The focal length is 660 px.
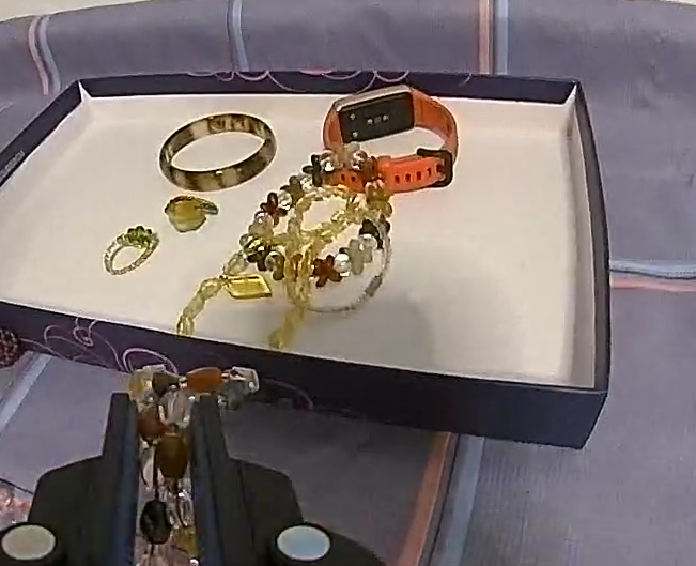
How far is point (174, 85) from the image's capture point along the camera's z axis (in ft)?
1.201

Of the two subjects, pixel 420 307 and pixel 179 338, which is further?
pixel 420 307

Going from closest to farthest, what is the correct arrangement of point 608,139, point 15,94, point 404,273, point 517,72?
point 404,273
point 608,139
point 517,72
point 15,94

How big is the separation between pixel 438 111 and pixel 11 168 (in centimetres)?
23.4

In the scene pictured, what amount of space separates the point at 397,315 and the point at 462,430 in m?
0.059

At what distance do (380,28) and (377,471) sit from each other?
11.30 inches

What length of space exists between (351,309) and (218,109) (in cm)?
16.9

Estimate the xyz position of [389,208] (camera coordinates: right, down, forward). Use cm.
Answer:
(1.9, -3.2, 28.7)

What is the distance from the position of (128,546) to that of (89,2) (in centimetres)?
47.6

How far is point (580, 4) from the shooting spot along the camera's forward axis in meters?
0.362

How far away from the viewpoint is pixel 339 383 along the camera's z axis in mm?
209

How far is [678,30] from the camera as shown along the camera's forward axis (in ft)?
1.139

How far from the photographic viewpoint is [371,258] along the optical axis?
10.79 inches

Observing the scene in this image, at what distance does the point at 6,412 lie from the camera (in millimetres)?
233

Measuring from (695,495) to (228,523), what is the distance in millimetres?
171

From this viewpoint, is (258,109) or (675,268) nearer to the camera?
(675,268)

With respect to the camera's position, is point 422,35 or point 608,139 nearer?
point 608,139

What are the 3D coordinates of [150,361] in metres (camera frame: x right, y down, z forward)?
(-0.071, 0.029, 0.229)

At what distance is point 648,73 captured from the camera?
36.5 centimetres

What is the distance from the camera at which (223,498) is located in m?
0.092

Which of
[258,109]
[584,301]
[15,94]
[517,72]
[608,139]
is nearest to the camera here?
[584,301]

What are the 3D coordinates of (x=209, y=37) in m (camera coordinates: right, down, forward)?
(-0.090, -0.168, 0.423)

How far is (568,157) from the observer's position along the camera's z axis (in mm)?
316
